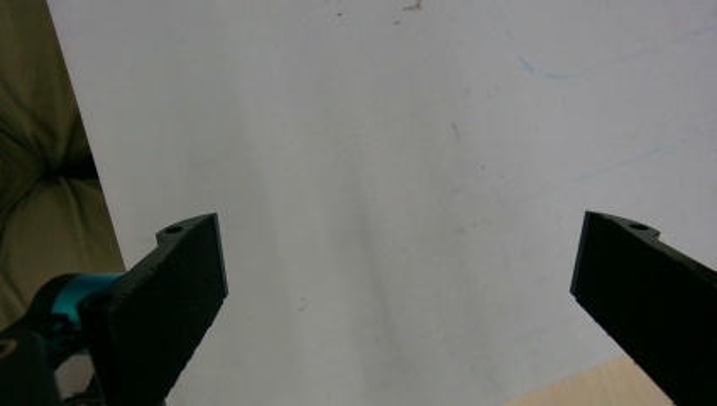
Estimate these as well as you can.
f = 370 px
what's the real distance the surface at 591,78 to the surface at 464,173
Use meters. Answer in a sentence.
Going straight from the surface at 591,78 to the surface at 464,173 covers 0.120 m.
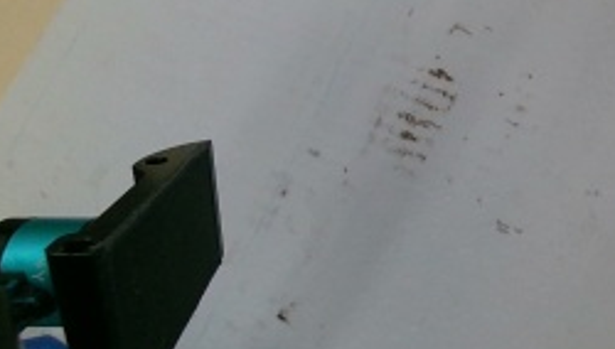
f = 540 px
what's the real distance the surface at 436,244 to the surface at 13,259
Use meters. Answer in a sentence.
Going straight from the surface at 436,244 to the surface at 13,259 covers 0.269 m.
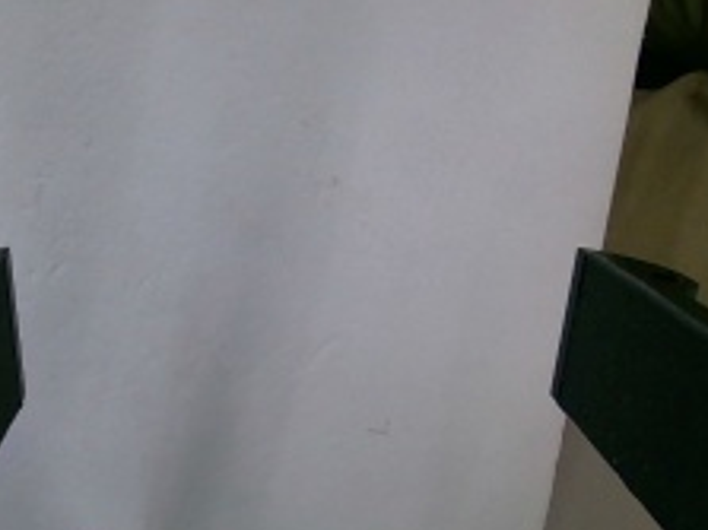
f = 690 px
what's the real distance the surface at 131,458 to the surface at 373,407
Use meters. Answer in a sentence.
Going straight from the surface at 131,458 to the surface at 373,407 covers 0.081 m.
